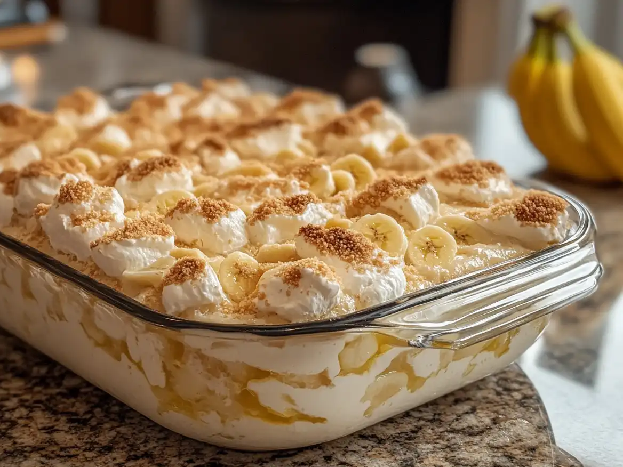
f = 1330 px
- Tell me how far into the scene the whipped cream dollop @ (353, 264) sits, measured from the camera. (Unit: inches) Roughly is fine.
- 25 in
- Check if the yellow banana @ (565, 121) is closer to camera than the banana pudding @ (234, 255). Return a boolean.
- false
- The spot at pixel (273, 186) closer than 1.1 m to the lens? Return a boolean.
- true
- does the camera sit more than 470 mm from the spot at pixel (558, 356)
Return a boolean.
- true
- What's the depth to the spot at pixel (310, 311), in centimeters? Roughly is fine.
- 61 cm
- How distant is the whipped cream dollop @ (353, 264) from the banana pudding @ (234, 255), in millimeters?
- 63 mm
